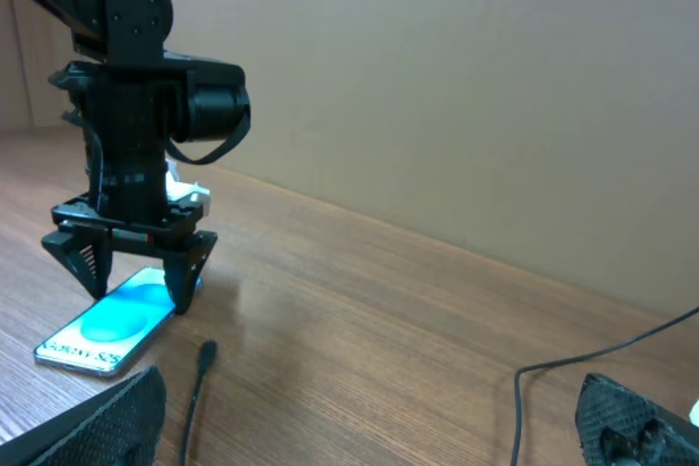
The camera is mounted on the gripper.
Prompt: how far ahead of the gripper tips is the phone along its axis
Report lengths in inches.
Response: about 8.0 inches

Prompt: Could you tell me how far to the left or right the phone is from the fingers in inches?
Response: 8.9 inches to the left

